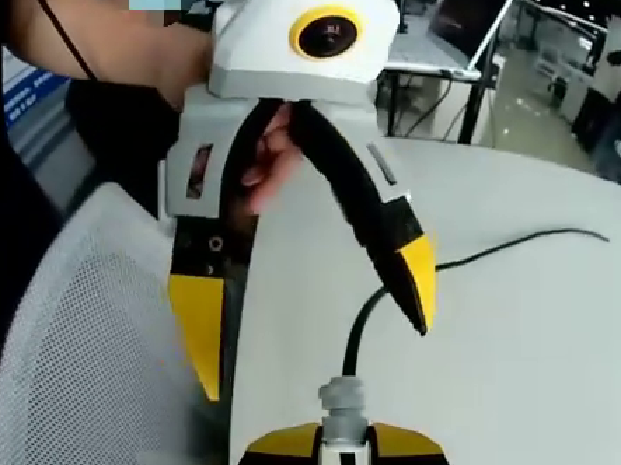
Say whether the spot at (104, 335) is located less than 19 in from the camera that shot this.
Yes

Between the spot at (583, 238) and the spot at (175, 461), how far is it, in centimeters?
64.5 cm

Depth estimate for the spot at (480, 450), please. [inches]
7.0 in

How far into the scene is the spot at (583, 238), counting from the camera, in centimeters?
34.2 cm

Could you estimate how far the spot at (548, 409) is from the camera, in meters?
0.188 m

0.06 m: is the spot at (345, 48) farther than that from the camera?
Yes

